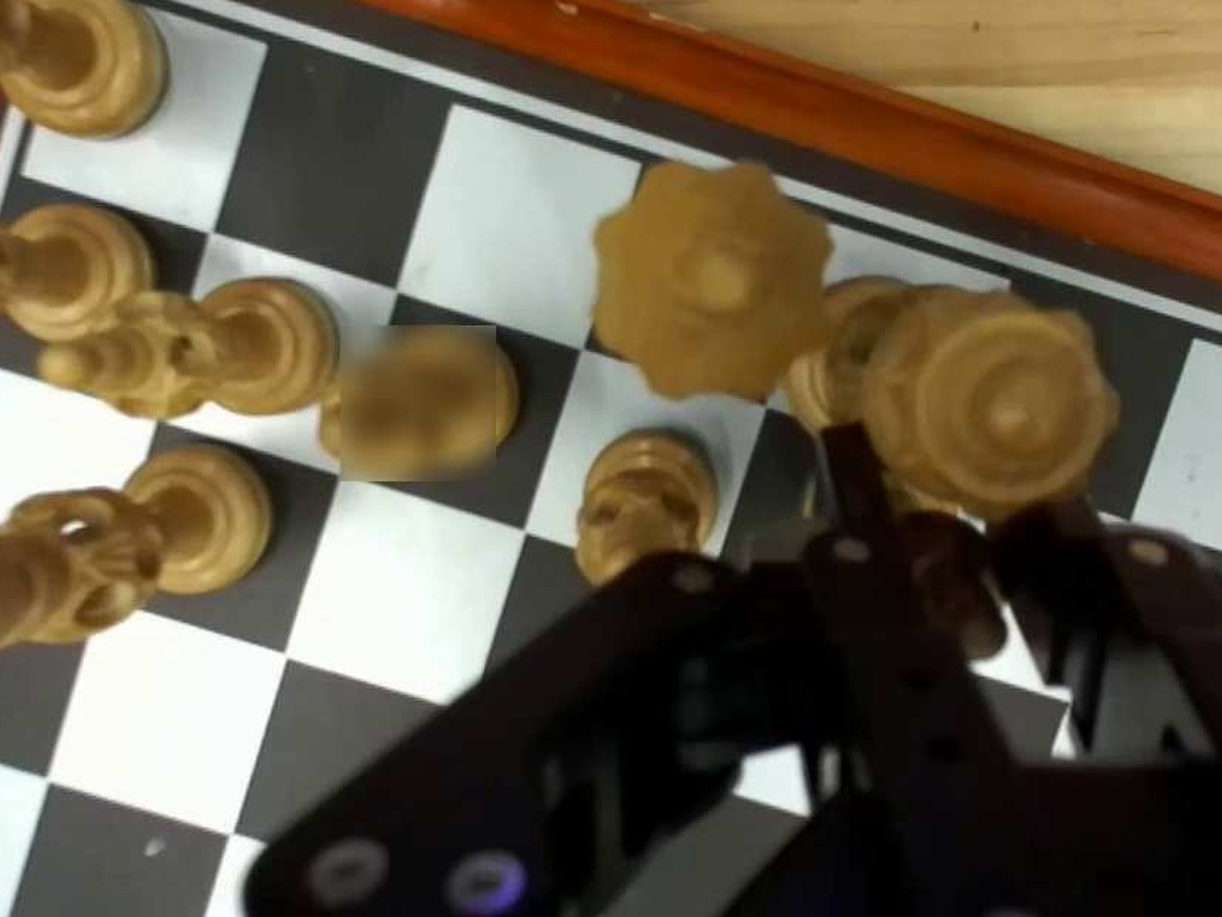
Sliding the white rook straight sideways out of the frame, which way is the longer trip, left or right?
[a] right
[b] left
Answer:
b
Suppose the scalloped crown and the white rook trade spots. Would the scalloped crown then be the one farther right in the image?
[a] yes
[b] no
Answer:
a
